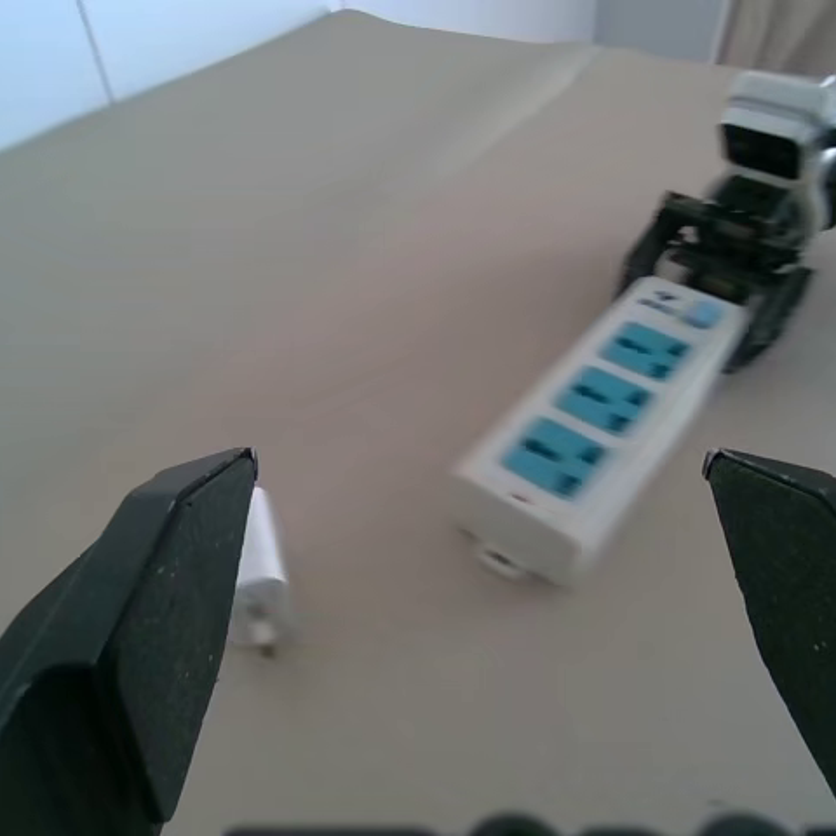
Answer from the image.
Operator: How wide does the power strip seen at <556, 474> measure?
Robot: Around 6.2 cm.
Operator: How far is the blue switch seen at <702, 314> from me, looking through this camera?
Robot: Around 33.8 cm.
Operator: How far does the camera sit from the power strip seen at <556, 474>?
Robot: Around 27.0 cm.
